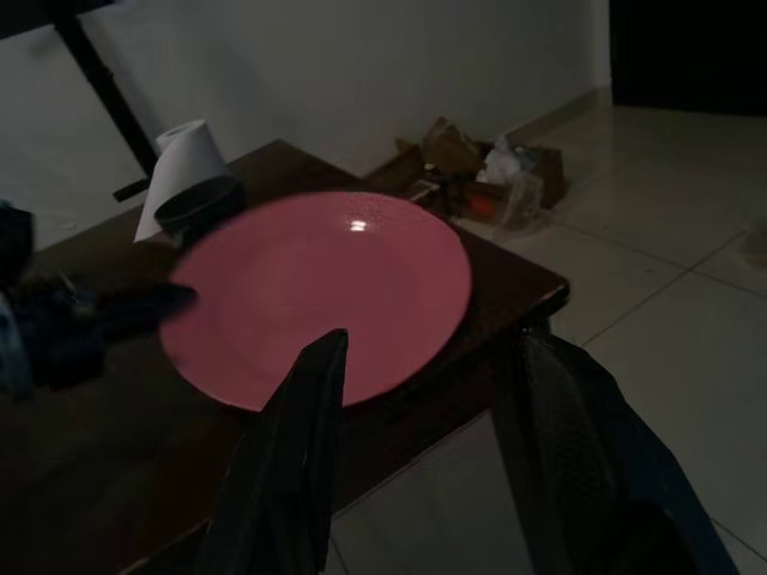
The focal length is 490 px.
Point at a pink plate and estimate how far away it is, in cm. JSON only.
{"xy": [309, 264], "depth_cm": 39.0}
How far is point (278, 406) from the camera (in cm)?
7.9
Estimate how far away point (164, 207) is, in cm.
49.7
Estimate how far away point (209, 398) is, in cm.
29.6
